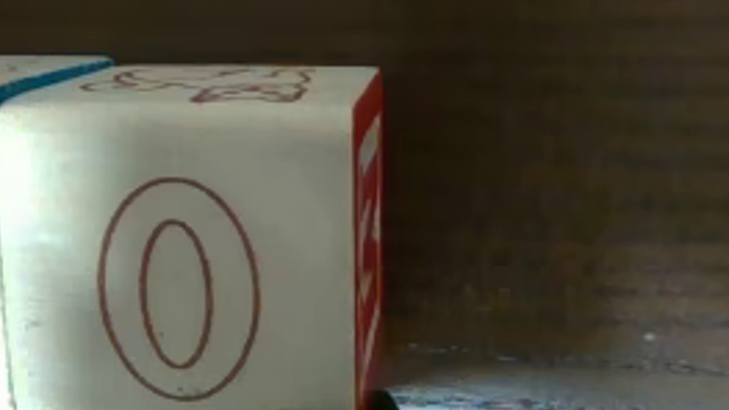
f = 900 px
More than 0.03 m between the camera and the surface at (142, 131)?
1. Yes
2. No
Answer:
1
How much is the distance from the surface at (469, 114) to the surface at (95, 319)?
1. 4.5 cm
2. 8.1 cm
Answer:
1
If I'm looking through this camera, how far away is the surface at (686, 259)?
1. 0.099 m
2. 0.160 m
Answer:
1
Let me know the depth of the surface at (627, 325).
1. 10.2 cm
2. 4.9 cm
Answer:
1
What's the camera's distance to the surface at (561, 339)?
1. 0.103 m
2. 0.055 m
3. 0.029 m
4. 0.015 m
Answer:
1
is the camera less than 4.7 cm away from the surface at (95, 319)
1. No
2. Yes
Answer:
1
